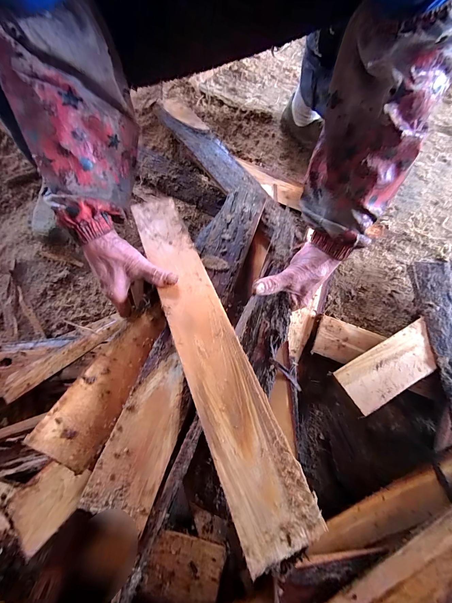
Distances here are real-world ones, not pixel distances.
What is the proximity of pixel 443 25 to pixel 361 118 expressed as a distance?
8.0cm

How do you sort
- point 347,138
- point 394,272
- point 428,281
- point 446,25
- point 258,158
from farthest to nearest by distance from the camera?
point 258,158 > point 394,272 > point 428,281 > point 347,138 > point 446,25

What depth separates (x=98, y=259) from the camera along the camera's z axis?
334 mm

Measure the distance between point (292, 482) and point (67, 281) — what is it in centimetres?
51.8

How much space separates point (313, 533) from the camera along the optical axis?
21.7cm

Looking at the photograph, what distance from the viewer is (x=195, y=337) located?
1.034ft

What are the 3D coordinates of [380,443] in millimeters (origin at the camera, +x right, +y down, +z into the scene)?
(240, 220, 408)

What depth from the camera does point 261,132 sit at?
2.162ft

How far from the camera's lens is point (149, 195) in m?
0.602

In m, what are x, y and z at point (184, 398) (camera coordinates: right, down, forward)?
(-0.051, 0.118, 0.319)

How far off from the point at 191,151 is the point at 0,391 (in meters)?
0.578

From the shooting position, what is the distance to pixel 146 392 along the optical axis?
0.318m

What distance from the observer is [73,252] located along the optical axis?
1.817ft

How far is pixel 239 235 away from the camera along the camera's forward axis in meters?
0.436

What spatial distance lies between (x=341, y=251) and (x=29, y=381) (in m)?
0.493

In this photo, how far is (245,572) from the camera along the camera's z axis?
0.325 m

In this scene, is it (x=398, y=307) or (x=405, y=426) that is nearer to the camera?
(x=405, y=426)

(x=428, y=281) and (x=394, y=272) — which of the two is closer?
(x=428, y=281)

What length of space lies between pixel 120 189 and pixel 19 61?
13.7 cm

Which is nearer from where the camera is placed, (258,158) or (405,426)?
(405,426)

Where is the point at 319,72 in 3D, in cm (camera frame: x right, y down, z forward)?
(14.9, -36.5, 42.0)

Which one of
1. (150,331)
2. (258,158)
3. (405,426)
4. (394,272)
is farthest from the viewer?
(258,158)

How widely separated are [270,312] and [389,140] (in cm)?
24.2
